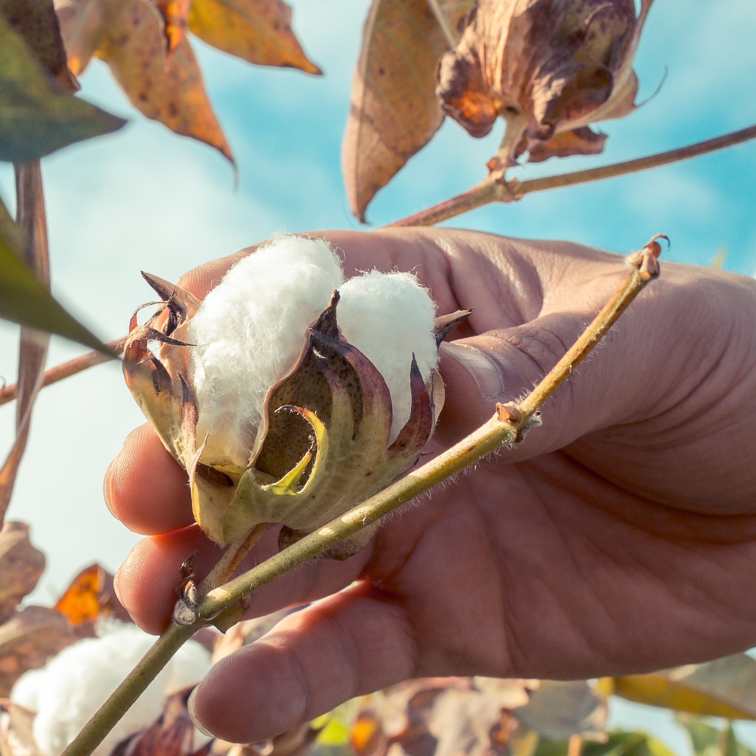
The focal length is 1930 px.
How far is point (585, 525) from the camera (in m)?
0.564
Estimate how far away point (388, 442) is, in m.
0.309
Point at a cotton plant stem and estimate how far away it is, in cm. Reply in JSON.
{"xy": [264, 576], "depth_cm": 29.4}
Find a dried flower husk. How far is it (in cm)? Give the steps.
Location: (293, 434)
Edge pixels: (132, 391), (415, 459)
Span in pixels = √((415 − 132)² + (459 − 391)²) = 291 px
True span ≈ 4.7 cm
Depth = focal length × true span / span in pixels = 1930 × 4.7 / 291 = 31.2 cm
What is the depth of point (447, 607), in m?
0.518
